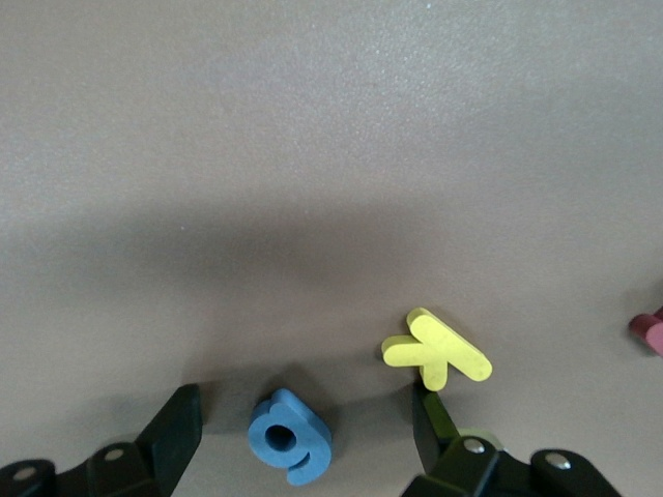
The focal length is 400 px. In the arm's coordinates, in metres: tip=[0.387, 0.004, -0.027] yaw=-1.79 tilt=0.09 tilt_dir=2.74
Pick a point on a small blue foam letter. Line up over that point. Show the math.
Small blue foam letter: pixel (288, 437)
Going straight down, the gripper lands at: (307, 396)
Gap right in the image ≈ -0.005 m
Gap up in the image ≈ -0.004 m
Image right, in the arm's axes = (cos(yaw), sin(yaw)) = (cos(-1.79), sin(-1.79)) = (-0.217, -0.976)
Image up, in the arm's axes = (-sin(yaw), cos(yaw)) = (0.976, -0.217)
Move = gap right × image right + gap up × image up = -0.005 × (-0.217, -0.976) + (-0.004) × (0.976, -0.217) = (-0.003, 0.006) m
New position = tip + move = (0.387, 0.004) + (-0.003, 0.006) = (0.384, 0.010) m
Length of the move = √((-0.003)² + 0.006²) = 0.007 m
Lined up before the move (within 0.02 m)? 0.007 < 0.02, so yes
